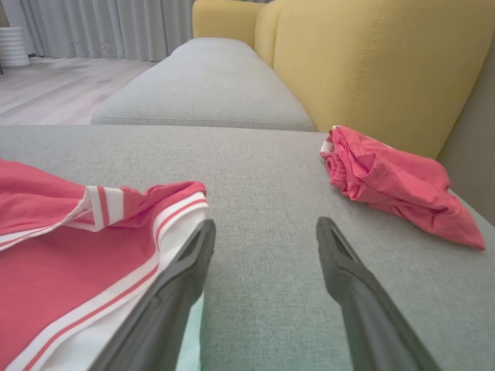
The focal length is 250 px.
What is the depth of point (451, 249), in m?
0.24
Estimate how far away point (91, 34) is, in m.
2.92
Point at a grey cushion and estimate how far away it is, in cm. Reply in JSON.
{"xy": [492, 317], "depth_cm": 18.4}
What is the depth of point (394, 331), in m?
0.06
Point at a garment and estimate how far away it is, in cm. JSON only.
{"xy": [386, 178], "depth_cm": 23.1}
